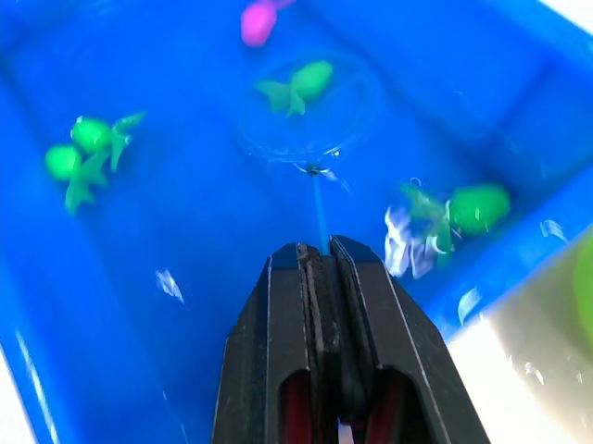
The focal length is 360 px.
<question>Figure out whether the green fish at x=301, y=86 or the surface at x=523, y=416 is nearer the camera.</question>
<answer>the surface at x=523, y=416</answer>
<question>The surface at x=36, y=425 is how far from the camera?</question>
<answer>9.5 cm</answer>
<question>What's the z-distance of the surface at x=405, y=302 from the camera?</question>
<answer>6.6 cm</answer>
